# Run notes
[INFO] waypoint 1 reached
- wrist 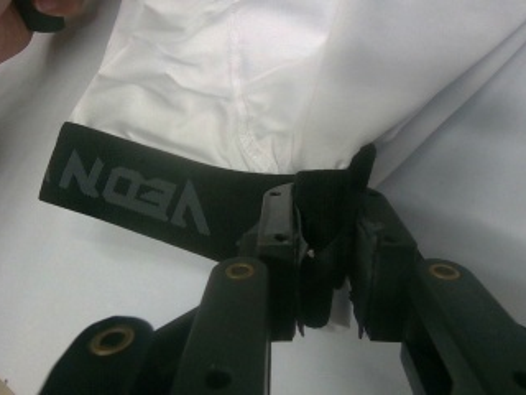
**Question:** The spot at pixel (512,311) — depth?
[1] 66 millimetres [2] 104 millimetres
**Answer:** [2] 104 millimetres

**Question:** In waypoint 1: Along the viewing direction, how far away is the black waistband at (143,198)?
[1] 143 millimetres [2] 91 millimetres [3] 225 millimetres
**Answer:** [1] 143 millimetres

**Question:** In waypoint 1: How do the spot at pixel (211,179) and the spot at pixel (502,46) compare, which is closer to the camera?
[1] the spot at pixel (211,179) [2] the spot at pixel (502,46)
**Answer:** [2] the spot at pixel (502,46)

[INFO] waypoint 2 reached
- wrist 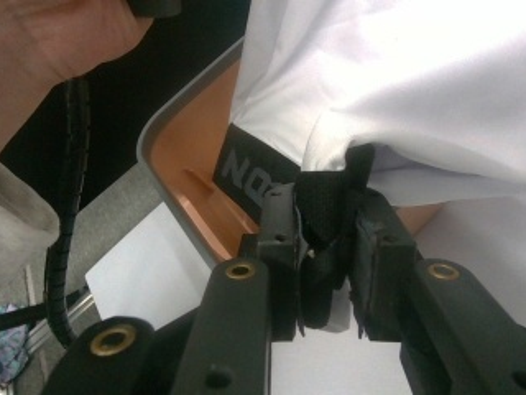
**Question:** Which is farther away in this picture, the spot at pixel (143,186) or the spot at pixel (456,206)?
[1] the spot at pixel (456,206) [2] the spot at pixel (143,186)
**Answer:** [2] the spot at pixel (143,186)

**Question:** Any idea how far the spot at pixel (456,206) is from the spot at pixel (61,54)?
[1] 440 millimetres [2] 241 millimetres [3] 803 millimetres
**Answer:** [2] 241 millimetres

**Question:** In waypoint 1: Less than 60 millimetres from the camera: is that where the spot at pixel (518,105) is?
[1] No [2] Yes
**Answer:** [1] No

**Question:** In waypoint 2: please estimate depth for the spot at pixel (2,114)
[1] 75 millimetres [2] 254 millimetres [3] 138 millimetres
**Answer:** [3] 138 millimetres

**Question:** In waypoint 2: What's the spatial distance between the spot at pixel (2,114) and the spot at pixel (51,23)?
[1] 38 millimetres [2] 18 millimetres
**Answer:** [1] 38 millimetres

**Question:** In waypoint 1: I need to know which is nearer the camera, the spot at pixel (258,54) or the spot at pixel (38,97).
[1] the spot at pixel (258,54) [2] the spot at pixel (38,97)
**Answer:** [1] the spot at pixel (258,54)

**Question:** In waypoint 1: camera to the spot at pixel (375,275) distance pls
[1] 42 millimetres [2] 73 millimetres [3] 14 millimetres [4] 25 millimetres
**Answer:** [2] 73 millimetres

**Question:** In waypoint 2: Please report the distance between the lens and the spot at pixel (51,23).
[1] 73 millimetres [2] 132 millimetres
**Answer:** [2] 132 millimetres

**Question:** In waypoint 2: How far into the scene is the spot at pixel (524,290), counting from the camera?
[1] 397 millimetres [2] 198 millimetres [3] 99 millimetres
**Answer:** [2] 198 millimetres

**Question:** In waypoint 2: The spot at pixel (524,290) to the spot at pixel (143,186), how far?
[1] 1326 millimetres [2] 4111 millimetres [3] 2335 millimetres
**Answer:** [1] 1326 millimetres

